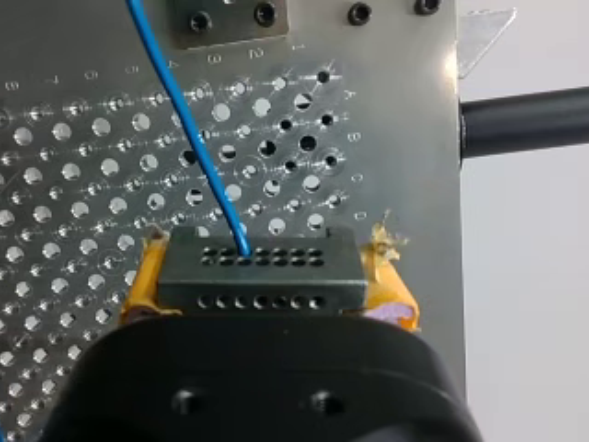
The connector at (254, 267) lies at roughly 11.7 centimeters from the camera.
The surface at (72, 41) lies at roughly 26.0 centimeters from the camera.
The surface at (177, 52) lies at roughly 26.2 centimeters from the camera.
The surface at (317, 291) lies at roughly 11.4 centimeters from the camera.
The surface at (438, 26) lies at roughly 26.1 centimeters from the camera.
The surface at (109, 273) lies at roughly 29.1 centimeters from the camera.
